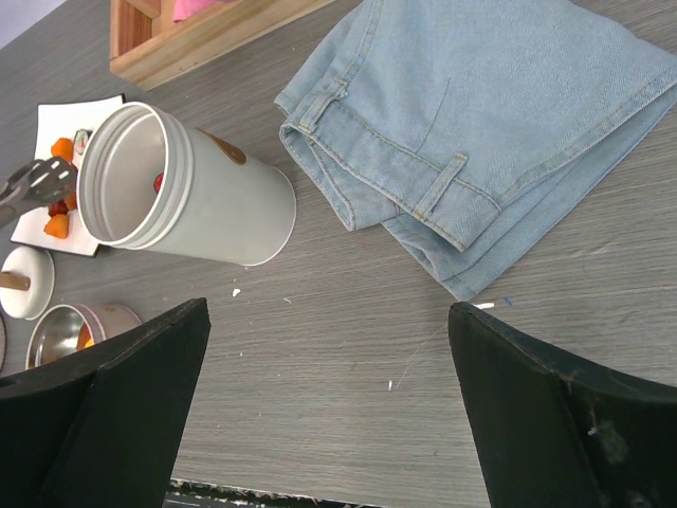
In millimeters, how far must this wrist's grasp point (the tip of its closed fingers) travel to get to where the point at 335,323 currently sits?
224

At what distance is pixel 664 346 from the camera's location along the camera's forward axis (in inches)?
10.21

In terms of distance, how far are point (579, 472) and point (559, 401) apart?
0.012 metres

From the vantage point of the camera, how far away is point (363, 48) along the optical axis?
14.00 inches

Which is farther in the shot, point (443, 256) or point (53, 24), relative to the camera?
point (53, 24)

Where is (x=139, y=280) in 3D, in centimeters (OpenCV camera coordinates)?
(-23.5, 2.7, 50.1)

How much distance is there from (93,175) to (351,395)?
10.95 inches

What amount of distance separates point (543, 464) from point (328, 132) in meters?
0.297

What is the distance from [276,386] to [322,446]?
0.068 meters

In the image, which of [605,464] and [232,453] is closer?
[605,464]

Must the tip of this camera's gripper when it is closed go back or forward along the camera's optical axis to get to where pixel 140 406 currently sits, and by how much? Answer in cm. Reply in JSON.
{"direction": "back", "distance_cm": 5.1}

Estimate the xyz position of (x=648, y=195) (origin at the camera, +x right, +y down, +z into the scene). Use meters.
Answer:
(0.209, -0.042, 0.271)

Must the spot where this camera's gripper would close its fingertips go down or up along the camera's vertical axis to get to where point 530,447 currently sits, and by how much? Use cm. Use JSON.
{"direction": "down", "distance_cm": 2.2}

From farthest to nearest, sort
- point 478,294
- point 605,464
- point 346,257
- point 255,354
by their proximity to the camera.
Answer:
point 255,354
point 346,257
point 478,294
point 605,464

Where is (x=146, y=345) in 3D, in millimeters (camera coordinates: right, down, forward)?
(-46, 21, 101)

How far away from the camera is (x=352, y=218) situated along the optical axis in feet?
1.108

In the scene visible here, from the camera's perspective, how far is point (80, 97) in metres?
0.607

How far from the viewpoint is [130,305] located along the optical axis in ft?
1.654

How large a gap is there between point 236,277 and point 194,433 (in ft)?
0.559

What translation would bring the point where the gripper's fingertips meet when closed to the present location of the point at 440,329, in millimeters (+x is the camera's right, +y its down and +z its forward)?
(87, 38, 177)

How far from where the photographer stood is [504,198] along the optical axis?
28.8 centimetres

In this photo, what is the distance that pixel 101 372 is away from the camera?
82mm

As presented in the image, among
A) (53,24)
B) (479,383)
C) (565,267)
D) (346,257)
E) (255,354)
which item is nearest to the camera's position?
(479,383)

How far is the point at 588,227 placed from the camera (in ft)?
0.937

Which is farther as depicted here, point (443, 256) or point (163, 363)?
point (443, 256)

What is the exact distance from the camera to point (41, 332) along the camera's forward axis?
0.486 m

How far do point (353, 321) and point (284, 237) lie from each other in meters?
0.105
